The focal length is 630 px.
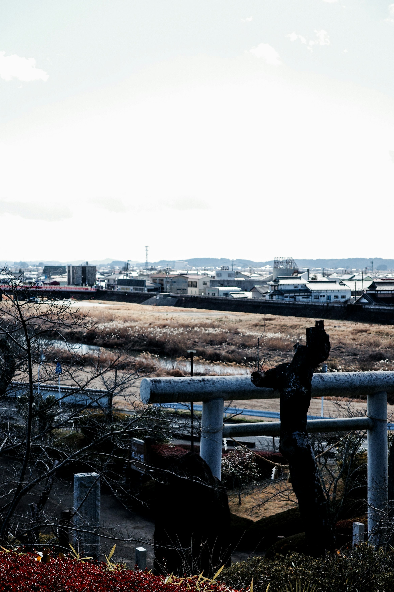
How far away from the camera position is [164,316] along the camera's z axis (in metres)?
77.4

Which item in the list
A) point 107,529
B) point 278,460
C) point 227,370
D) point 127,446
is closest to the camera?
point 107,529

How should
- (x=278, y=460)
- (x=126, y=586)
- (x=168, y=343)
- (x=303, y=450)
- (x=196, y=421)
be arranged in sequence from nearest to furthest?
(x=126, y=586) → (x=303, y=450) → (x=278, y=460) → (x=196, y=421) → (x=168, y=343)

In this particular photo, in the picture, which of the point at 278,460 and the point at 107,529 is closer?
the point at 107,529

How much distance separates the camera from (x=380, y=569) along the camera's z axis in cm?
571

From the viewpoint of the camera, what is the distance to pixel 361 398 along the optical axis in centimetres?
3657

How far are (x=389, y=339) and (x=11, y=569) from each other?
5191 centimetres

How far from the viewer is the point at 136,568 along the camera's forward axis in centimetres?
534

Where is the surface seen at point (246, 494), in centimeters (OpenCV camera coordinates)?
(124, 499, 1552)

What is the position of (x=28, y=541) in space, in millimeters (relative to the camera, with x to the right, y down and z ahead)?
(-1856, 2694, 6652)

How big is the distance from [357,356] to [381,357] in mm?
1647

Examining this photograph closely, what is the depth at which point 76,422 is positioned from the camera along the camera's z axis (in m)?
10.2

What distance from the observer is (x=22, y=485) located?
6119 millimetres

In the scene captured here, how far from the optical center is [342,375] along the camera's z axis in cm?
854

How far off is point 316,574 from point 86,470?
12.1 m

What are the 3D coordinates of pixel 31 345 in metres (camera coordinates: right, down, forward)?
(-2.04, 0.61, 7.61)

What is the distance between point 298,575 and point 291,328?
5953 cm

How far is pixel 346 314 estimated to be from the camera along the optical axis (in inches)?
2951

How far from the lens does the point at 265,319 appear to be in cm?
7469

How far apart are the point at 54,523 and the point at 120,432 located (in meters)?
1.16

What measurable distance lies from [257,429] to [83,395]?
7.87m

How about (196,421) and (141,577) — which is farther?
(196,421)

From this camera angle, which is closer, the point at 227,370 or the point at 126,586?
the point at 126,586
